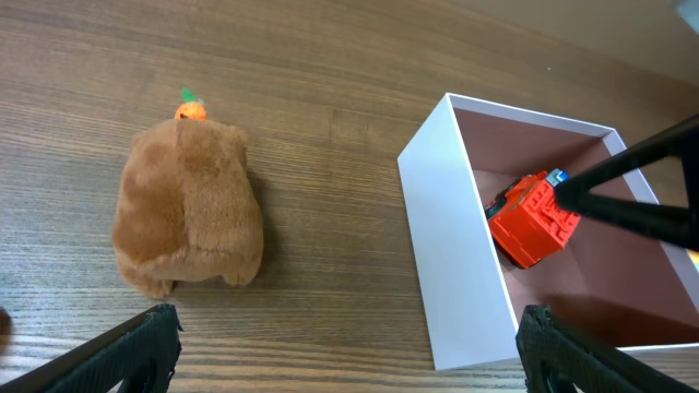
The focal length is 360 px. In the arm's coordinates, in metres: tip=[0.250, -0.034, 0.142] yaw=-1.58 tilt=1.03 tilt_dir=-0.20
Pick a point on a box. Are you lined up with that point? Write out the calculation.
Box: at (617, 283)
Where the gripper would land if lowered straight down: (270, 371)
Offset right in the image ≈ 0.287 m
Offset up in the image ≈ 0.076 m
Image right, in the arm's axes = (cos(yaw), sin(yaw)) = (cos(-1.58), sin(-1.58)) = (-0.009, -1.000)
Image up, in the arm's axes = (-sin(yaw), cos(yaw)) = (1.000, -0.009)
Move = offset right × image right + offset up × image up = 0.287 × (-0.009, -1.000) + 0.076 × (1.000, -0.009) = (0.073, -0.288) m
New position = tip + move = (0.250, -0.034) + (0.073, -0.288) = (0.323, -0.322) m
Distance to move = √(0.073² + (-0.288)²) = 0.297 m
Lined up (within 0.02 m)? 0.297 ≥ 0.02, so no
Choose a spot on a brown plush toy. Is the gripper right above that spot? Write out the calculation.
Brown plush toy: at (188, 225)
Where the gripper would land if lowered straight down: (270, 371)
Offset right in the image ≈ -0.058 m
Offset up in the image ≈ 0.057 m
Image right, in the arm's axes = (cos(yaw), sin(yaw)) = (cos(-1.58), sin(-1.58)) = (-0.009, -1.000)
Image up, in the arm's axes = (-sin(yaw), cos(yaw)) = (1.000, -0.009)
Move = offset right × image right + offset up × image up = -0.058 × (-0.009, -1.000) + 0.057 × (1.000, -0.009) = (0.058, 0.057) m
New position = tip + move = (0.250, -0.034) + (0.058, 0.057) = (0.308, 0.023) m
Distance to move = √(0.058² + 0.057²) = 0.081 m
Lined up (within 0.02 m)? 0.081 ≥ 0.02, so no
